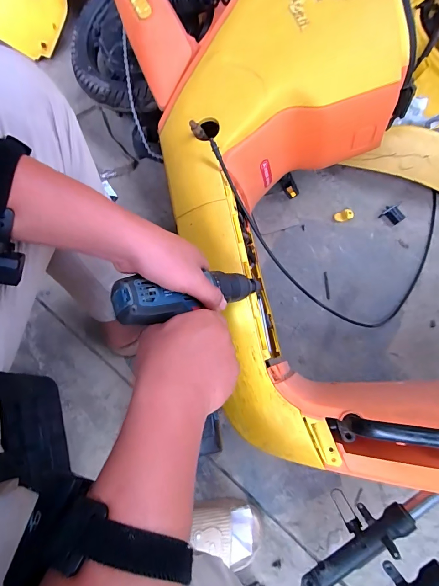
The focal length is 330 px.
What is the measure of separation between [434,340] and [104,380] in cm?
69.9

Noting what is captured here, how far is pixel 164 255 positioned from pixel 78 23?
2.695ft

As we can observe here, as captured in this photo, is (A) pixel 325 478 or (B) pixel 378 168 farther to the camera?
(B) pixel 378 168

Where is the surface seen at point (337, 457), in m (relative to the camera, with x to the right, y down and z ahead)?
(0.143, 0.199, 0.399)

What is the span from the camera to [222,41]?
1.748 feet

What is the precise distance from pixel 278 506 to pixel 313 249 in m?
0.53

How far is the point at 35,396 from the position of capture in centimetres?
59.0

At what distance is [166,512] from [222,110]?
0.53 metres

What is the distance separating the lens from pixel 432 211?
76.3 centimetres

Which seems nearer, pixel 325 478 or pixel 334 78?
pixel 334 78

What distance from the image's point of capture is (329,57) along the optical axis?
0.51 metres

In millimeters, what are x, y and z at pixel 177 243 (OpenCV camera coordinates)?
(-42, -49, 329)

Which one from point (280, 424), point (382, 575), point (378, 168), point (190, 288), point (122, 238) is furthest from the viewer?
point (378, 168)

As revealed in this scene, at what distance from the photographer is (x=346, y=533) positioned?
59.4cm

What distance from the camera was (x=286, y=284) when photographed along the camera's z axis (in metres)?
0.73

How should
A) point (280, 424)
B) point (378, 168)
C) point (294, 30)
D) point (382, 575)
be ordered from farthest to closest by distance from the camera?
point (378, 168), point (382, 575), point (294, 30), point (280, 424)

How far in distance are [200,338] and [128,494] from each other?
130 millimetres

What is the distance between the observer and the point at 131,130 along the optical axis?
815 mm

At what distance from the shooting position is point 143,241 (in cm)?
29.5

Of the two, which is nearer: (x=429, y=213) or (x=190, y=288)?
(x=190, y=288)

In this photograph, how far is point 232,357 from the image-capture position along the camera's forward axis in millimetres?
311

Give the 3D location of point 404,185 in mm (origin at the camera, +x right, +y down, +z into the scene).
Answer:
(433, -252, 775)

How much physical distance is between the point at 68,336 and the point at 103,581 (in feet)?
1.98
